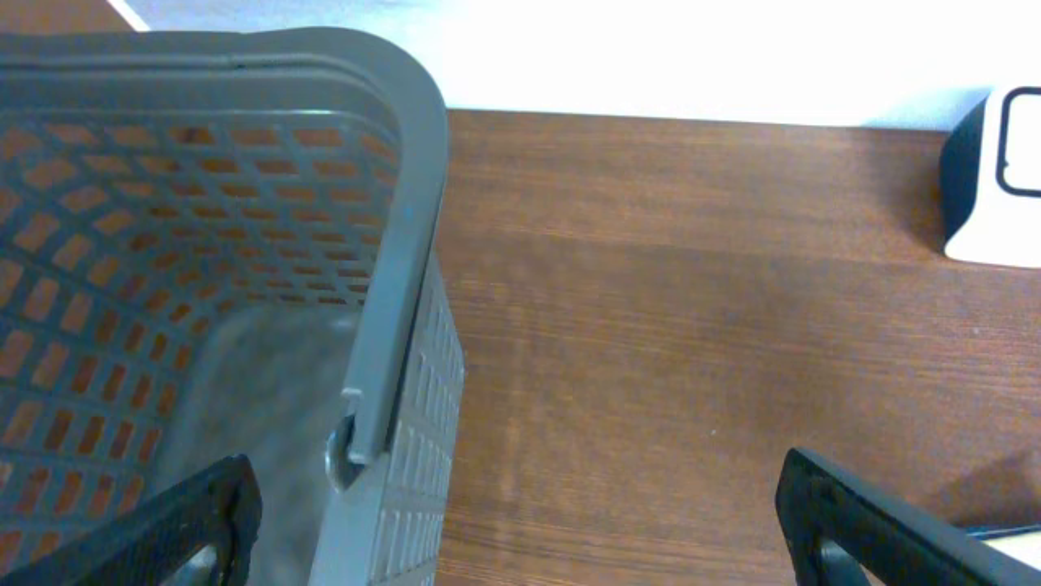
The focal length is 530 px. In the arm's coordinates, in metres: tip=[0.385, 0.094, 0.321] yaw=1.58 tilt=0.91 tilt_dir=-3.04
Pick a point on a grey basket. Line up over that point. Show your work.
Grey basket: pixel (225, 160)
Going straight down, the gripper lands at: (570, 531)
Error right in the picture ~ -0.204 m
Error up in the picture ~ 0.206 m
Picture right, in the arm's axes = (cos(yaw), sin(yaw)) = (cos(1.58), sin(1.58)) = (-0.009, 1.000)
Picture up, in the arm's axes = (-sin(yaw), cos(yaw)) = (-1.000, -0.009)
Move = error right * picture right + error up * picture up = -0.204 * (-0.009, 1.000) + 0.206 * (-1.000, -0.009) = (-0.204, -0.206) m
Target = tip + move = (0.385, 0.094) + (-0.204, -0.206) = (0.181, -0.112) m
Distance to move = sqrt((-0.204)**2 + (-0.206)**2) = 0.290 m
Lined up before the move (within 0.02 m)? 0.290 >= 0.02, so no
